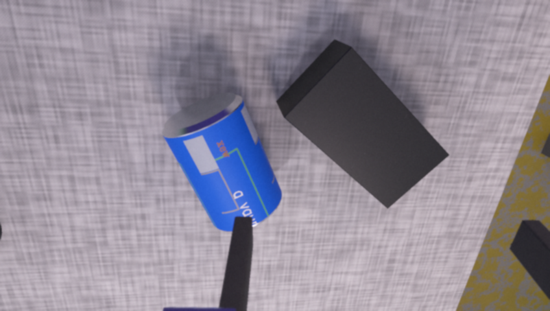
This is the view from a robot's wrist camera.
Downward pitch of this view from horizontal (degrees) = 64
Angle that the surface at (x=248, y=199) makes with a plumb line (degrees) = 74
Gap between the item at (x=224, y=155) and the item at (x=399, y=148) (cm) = 3
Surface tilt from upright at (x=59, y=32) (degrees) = 90
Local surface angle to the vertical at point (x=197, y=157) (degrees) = 71
